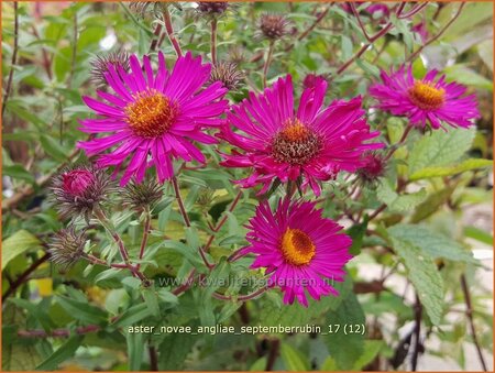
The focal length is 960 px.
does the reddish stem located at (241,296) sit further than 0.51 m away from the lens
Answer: Nope.
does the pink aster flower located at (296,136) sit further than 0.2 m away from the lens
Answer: Yep.
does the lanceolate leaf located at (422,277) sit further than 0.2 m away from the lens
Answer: Yep.
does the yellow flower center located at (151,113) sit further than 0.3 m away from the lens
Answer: Nope.
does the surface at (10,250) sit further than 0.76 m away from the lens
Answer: Nope.
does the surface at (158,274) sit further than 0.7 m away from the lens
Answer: Nope.
